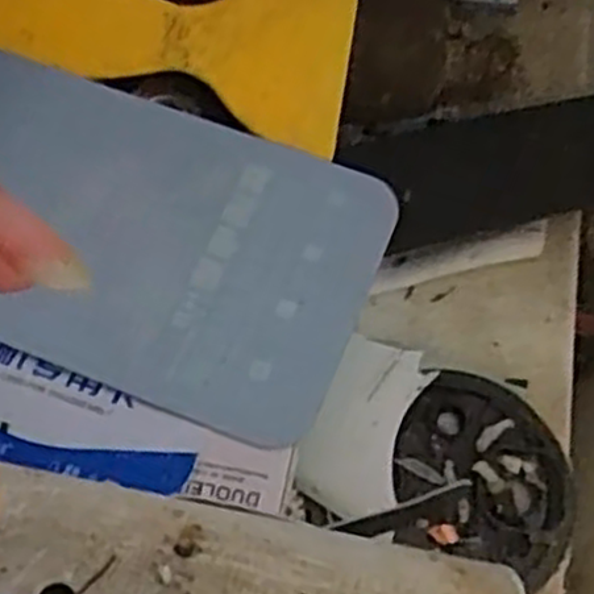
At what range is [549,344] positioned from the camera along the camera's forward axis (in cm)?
25.3

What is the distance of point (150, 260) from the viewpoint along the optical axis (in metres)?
0.225

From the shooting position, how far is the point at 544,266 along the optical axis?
26.3 centimetres

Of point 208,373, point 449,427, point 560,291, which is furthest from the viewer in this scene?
point 560,291

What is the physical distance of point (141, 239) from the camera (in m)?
0.227

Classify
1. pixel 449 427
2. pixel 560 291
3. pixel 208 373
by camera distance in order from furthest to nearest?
pixel 560 291, pixel 449 427, pixel 208 373

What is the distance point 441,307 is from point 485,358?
0.019 metres

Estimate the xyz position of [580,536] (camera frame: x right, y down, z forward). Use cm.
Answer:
(10.9, 9.2, 36.4)

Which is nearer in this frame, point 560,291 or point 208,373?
point 208,373

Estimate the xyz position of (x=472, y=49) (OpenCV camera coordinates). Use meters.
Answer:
(0.047, -0.067, 0.256)

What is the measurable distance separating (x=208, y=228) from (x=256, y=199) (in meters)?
0.014

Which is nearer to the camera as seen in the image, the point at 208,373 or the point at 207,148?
the point at 208,373

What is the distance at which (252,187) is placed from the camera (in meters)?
0.235

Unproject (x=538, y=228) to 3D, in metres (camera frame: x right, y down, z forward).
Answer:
(0.067, -0.019, 0.263)

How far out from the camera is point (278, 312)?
0.222 m

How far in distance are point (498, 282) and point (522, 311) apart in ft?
0.034

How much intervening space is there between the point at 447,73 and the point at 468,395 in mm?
90

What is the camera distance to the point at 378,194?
0.234m

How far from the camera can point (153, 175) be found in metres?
0.236

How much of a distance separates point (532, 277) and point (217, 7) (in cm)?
11.4

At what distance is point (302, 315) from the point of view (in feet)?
0.730

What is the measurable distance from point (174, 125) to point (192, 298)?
0.166 feet

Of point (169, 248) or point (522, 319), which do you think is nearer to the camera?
point (169, 248)
